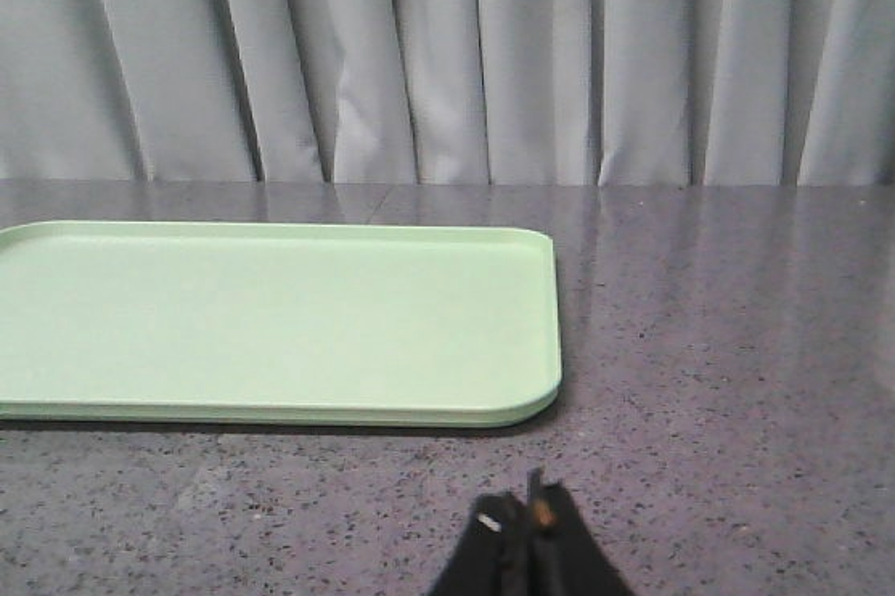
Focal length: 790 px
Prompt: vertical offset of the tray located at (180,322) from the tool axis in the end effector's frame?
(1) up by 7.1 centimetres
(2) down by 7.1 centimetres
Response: 2

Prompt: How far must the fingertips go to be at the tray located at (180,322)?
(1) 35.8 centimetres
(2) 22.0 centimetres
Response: 1

